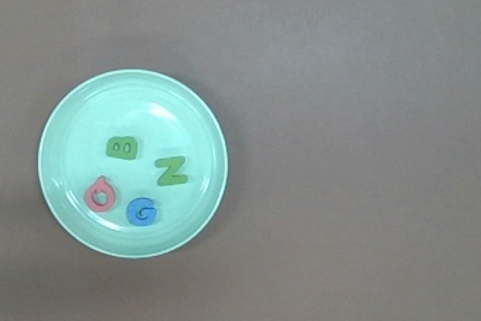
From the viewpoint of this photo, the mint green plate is 60 centimeters away.
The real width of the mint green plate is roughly 20 centimeters.
